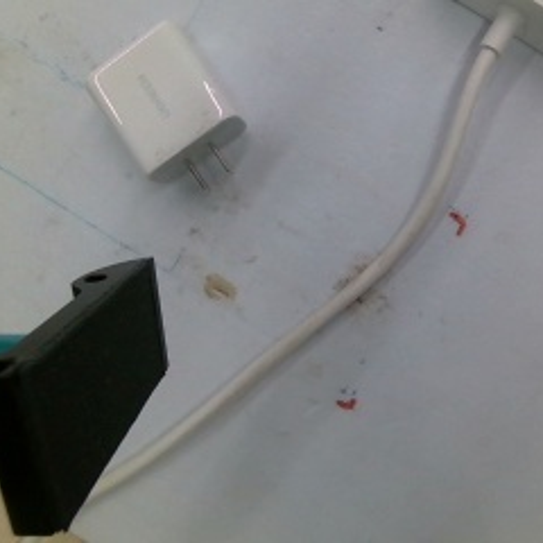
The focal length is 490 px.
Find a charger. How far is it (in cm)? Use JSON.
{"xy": [166, 114], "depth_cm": 19.7}
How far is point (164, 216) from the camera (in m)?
0.227
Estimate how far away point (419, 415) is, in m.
0.225
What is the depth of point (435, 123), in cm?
21.9
